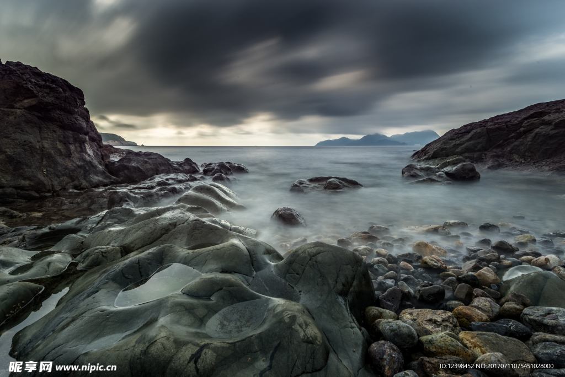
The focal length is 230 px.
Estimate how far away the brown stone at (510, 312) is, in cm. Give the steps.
Edge pixels: (500, 308), (521, 312)
Physical size ≈ 29.0 cm
Size in the image = √((521 − 500)² + (312 − 308)²) = 21 px
Depth = focal length × physical size ÷ size in the image = 230 × 29.0 ÷ 21 = 317.6 cm
